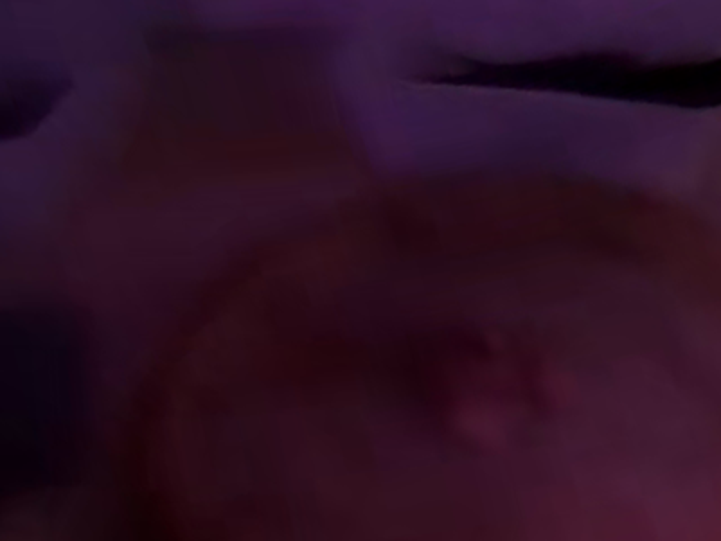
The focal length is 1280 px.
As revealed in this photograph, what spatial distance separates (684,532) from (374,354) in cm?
23.2

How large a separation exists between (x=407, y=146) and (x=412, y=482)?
380 millimetres

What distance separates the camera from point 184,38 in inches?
47.80

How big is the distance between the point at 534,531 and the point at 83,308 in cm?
37.6

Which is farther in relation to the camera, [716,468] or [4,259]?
[4,259]

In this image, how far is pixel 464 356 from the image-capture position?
0.801 metres

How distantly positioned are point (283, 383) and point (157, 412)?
88 mm

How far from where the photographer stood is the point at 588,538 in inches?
28.09

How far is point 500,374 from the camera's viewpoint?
792mm

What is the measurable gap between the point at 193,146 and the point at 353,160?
0.154m

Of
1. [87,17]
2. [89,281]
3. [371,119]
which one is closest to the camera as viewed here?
[89,281]

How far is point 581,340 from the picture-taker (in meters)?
0.820

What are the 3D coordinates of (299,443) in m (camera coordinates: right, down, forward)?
(-0.038, 0.108, 0.810)

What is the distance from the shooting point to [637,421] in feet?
2.506

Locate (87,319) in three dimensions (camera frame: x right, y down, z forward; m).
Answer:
(-0.188, 0.035, 0.921)

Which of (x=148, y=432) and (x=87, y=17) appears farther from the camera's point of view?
(x=87, y=17)

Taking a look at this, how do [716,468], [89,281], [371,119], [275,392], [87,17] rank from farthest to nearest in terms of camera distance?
[87,17] > [371,119] > [89,281] > [275,392] > [716,468]

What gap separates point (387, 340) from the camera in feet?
2.714

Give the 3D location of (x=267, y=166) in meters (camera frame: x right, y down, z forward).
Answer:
(-0.076, -0.086, 1.104)

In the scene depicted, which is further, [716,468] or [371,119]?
[371,119]

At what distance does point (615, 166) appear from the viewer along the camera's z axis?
3.178 ft

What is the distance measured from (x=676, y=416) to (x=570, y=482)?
7.9 cm

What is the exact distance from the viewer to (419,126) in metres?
1.041
